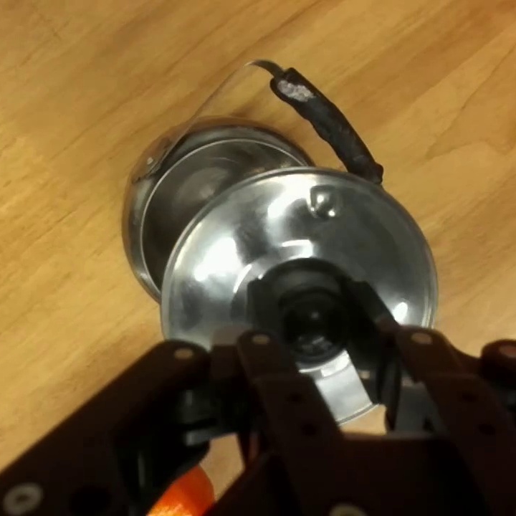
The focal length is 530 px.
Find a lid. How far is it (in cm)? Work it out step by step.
Position in the image: (302, 212)
Endpoints: (167, 265), (425, 240)
Size in pixels = √((425 − 167)² + (265 − 240)²) = 259 px
Real size ≈ 8.9 cm
Distance from the camera = focal length × real size ÷ size in pixels = 530 × 8.9 ÷ 259 = 18.2 cm
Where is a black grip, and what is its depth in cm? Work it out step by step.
Position in the image: (292, 88)
Endpoints: (280, 74), (381, 181)
Size in pixels = √((381 − 280)² + (181 − 74)²) = 147 px
Real size ≈ 7.7 cm
Distance from the camera = focal length × real size ÷ size in pixels = 530 × 7.7 ÷ 147 = 27.8 cm
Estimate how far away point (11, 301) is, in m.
0.326
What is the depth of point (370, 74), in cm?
32.3
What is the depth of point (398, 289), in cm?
18.1
